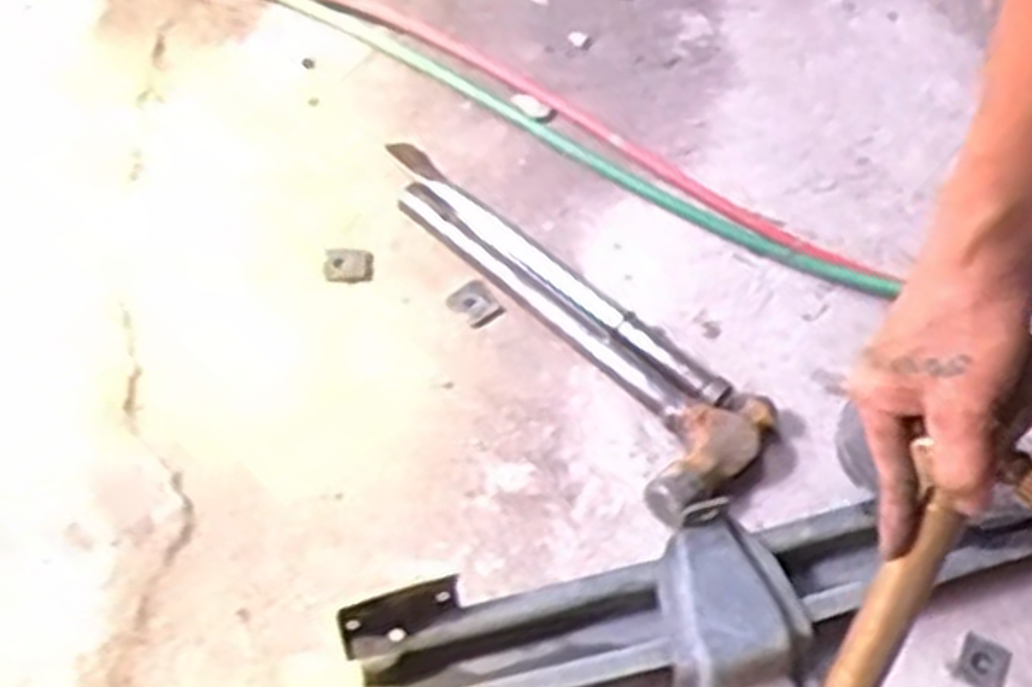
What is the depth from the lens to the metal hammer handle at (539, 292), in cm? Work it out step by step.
Edges: (402, 189), (678, 407)
Actual span across the view: about 26.8 cm
Apparent span = sqrt((678 - 402)^2 + (407 - 189)^2) = 352 px
Focal length: about 1200 px
Depth = focal length * actual span / apparent span = 1200 * 26.8 / 352 = 91.4 cm
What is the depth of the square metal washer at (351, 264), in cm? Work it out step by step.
Edges: (322, 266), (373, 266)
Actual span across the view: about 4.0 cm
Apparent span = 373 - 322 = 51 px
Depth = focal length * actual span / apparent span = 1200 * 4.0 / 51 = 94.1 cm
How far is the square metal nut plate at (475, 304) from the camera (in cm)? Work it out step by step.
Edges: (460, 286), (489, 323)
Actual span across the view: about 3.7 cm
Apparent span = sqrt((489 - 460)^2 + (323 - 286)^2) = 47 px
Depth = focal length * actual span / apparent span = 1200 * 3.7 / 47 = 94.5 cm
